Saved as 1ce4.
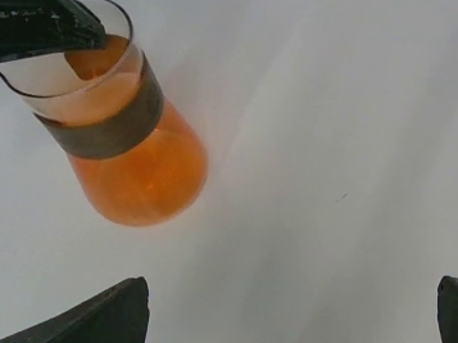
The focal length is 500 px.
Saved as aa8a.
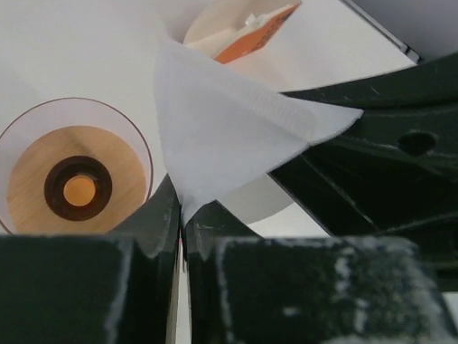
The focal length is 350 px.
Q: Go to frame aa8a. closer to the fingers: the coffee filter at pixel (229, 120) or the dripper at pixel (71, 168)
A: The coffee filter.
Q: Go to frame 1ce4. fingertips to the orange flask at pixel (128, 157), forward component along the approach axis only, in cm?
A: 13.6 cm.
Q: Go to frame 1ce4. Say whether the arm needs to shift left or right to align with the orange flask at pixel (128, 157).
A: Left.
